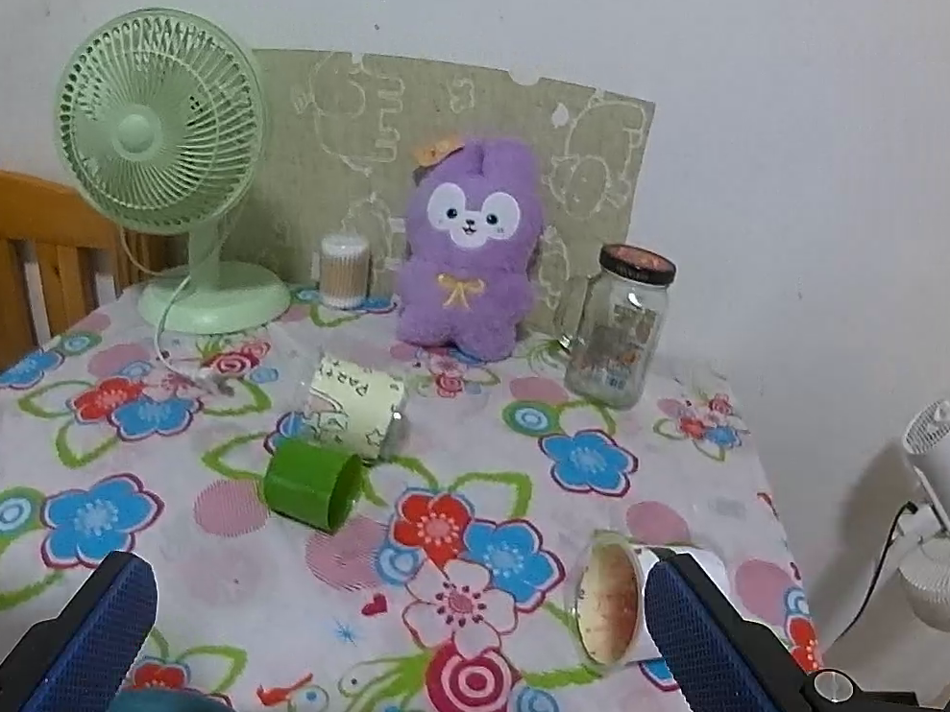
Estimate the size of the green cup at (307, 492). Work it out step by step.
Real span ≈ 5.0 cm
Edges: (297, 520), (325, 447)
Span in the image = √((325 − 297)² + (520 − 447)²) = 78 px
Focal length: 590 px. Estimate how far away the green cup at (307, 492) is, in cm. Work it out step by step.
Depth = focal length × real span ÷ span in the image = 590 × 5.0 ÷ 78 = 37.8 cm
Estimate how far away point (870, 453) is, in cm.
62.4
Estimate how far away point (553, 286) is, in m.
0.65
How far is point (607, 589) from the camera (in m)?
0.33
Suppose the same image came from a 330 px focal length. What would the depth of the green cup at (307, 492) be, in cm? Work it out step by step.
Depth = focal length × real span ÷ span in the image = 330 × 5.0 ÷ 78 = 21.2 cm
